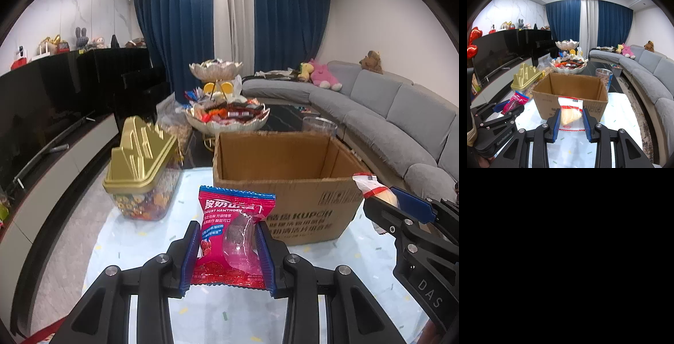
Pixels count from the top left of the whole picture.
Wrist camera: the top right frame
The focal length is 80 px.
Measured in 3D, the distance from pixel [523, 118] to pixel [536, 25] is 235.9 centimeters.
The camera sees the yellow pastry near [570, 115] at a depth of 11.4 centimeters.
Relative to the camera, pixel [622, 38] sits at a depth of 184.9 centimeters.
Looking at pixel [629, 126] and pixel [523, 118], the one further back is pixel [523, 118].
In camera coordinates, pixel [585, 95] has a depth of 37.2 centimeters.
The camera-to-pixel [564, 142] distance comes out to 23.7 centimeters.
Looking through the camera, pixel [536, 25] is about 150.7 centimeters away.
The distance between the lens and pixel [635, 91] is 110.0 centimeters.
